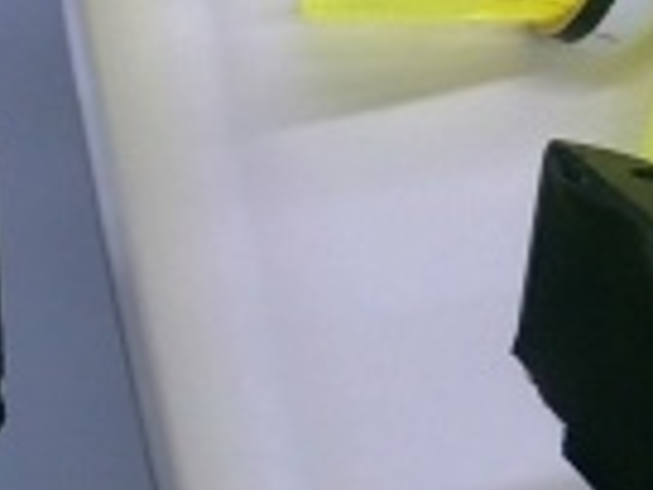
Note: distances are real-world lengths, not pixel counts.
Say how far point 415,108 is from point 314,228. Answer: 3.9 centimetres
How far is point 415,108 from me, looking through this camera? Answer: 26.5 centimetres
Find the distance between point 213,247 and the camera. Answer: 25.4 centimetres
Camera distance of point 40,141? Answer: 25.7 centimetres
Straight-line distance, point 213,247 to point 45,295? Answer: 4.4 centimetres
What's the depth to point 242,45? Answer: 26.1 centimetres
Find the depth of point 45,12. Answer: 26.1 centimetres
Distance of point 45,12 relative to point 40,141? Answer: 3.4 centimetres
